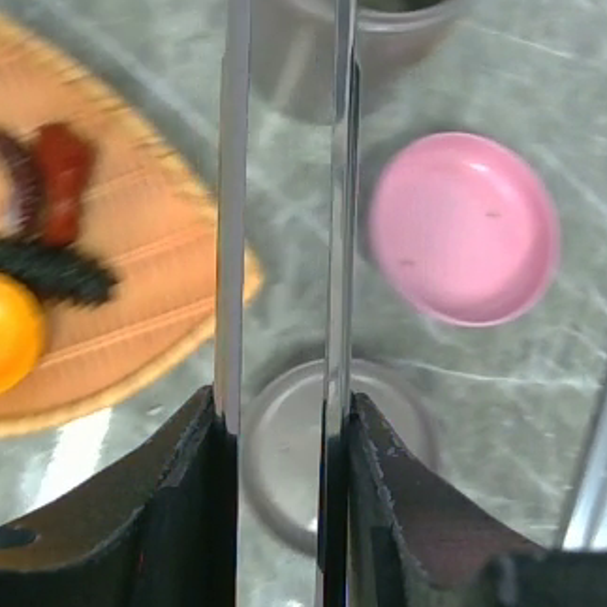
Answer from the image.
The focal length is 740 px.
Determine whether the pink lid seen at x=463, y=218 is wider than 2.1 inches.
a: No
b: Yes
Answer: b
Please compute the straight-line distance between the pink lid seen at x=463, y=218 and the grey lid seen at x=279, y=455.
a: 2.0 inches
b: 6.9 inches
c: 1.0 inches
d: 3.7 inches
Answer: b
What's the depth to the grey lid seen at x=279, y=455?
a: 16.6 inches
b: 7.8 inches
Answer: a
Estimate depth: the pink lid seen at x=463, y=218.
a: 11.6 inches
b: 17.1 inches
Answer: b
